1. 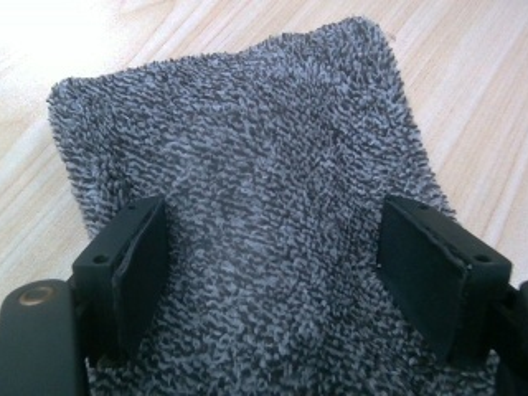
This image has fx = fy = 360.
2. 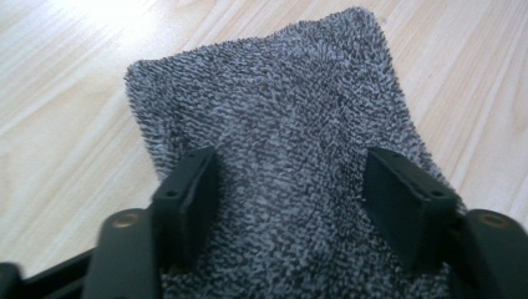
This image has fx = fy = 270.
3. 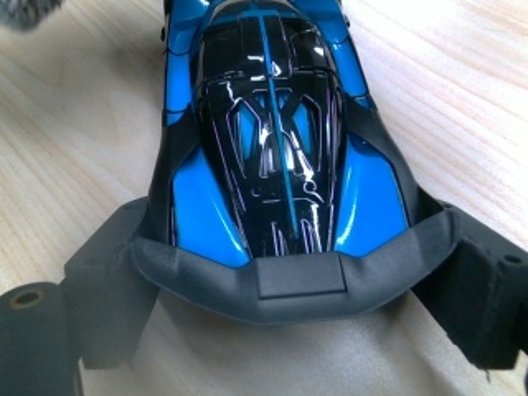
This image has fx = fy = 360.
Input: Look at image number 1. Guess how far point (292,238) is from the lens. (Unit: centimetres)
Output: 10
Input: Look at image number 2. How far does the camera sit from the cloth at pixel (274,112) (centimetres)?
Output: 11
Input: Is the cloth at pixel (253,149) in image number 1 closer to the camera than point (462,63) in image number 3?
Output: yes
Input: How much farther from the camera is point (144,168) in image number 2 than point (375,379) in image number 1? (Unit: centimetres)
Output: 4
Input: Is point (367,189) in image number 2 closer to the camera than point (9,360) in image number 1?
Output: no
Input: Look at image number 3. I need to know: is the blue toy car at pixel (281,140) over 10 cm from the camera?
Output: no
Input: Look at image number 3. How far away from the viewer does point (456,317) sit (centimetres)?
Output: 7
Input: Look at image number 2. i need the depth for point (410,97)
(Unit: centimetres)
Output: 13
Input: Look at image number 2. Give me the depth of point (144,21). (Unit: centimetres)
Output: 15
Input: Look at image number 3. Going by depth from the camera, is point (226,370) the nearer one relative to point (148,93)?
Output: yes
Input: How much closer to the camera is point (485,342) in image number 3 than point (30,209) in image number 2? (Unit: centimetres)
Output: 5
